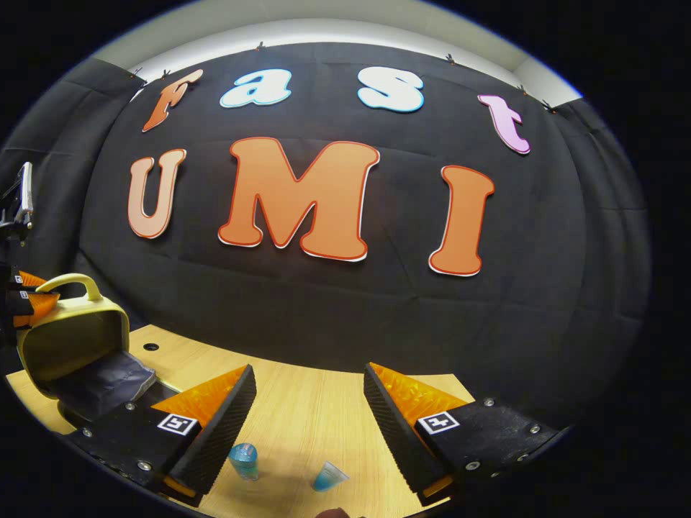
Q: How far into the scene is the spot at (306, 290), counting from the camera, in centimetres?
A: Approx. 51.6 cm.
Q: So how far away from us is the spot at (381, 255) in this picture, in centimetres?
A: Approx. 50.2 cm.
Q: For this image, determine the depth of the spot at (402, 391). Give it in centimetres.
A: Approx. 10.5 cm.
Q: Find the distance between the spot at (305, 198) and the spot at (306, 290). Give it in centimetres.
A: Approx. 23.2 cm.
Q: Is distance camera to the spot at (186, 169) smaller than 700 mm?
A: Yes.
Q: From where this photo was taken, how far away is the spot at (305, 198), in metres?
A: Approx. 0.476 m.
